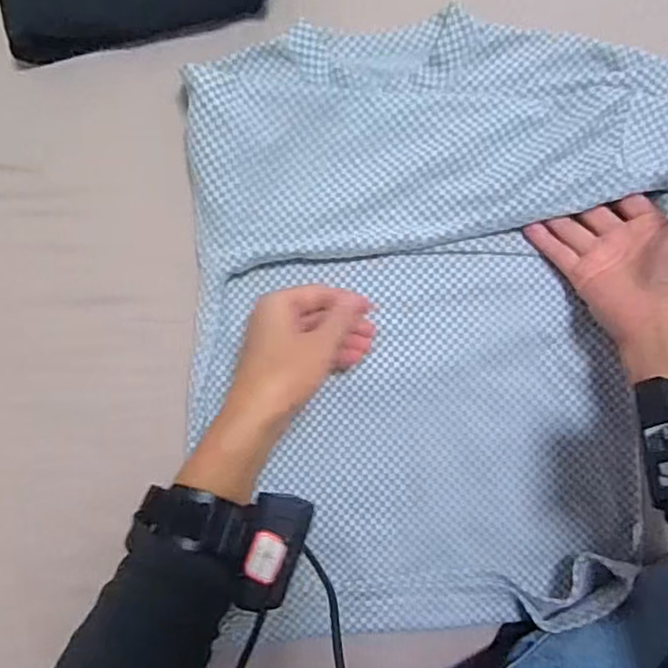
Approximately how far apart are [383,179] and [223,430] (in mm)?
242

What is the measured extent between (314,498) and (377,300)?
16.3cm

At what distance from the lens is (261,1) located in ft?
1.78

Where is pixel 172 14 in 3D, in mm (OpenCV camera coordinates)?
(-129, -253, 548)

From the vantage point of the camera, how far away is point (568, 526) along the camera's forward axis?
0.50 meters

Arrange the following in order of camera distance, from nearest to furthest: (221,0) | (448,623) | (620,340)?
(620,340), (448,623), (221,0)

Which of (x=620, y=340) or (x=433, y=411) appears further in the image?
(x=433, y=411)

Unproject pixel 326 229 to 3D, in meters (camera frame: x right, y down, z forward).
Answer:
(-0.005, -0.079, 0.514)

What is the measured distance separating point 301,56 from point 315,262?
159 mm

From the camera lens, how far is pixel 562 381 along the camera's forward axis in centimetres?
50.4

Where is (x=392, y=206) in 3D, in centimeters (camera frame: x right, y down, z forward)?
(4.5, -9.8, 51.7)

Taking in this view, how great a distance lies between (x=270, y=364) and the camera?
417 millimetres

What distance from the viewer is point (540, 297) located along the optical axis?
512 millimetres

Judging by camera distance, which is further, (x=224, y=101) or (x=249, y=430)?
(x=224, y=101)

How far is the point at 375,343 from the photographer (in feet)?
1.70

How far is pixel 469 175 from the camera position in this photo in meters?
0.51

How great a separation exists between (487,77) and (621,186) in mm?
132

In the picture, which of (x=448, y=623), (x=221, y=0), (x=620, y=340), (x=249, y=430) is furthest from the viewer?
(x=221, y=0)

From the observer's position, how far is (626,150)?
0.50 m

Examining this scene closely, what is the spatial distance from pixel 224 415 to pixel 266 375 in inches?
1.42

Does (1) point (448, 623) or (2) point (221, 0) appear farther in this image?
(2) point (221, 0)

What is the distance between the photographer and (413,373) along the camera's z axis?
51.4cm

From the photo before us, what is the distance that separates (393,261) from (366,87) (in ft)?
0.45
